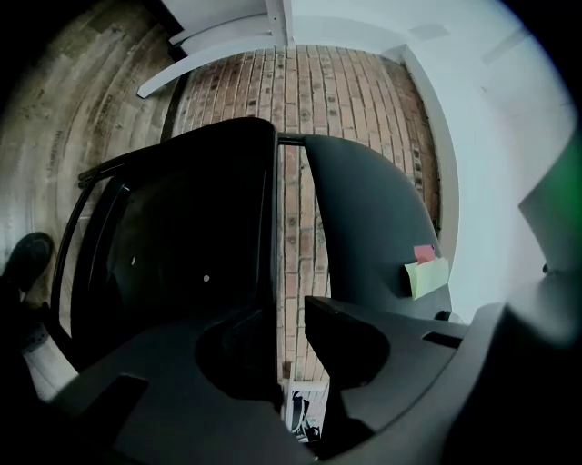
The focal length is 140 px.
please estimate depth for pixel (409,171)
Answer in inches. About 17.8 in
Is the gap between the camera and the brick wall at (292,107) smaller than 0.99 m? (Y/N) Y
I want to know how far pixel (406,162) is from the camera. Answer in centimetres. About 44.8 cm
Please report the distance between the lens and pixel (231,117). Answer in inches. About 18.3 in
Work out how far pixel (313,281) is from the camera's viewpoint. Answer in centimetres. About 52.5 cm
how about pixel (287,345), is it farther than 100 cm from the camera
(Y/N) N
